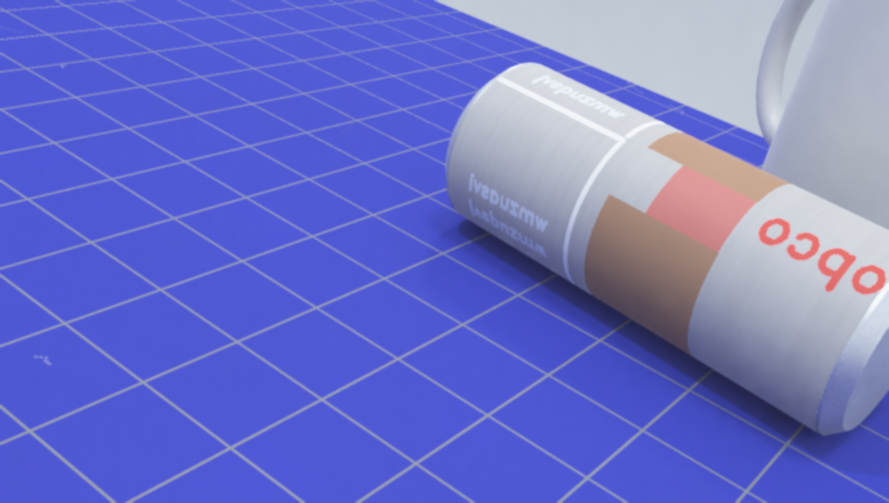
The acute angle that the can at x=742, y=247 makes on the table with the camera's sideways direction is 43°.
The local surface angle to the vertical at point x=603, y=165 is 39°.
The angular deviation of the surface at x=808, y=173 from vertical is 0°.
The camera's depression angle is 27°.
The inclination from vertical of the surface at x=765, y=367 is 19°.
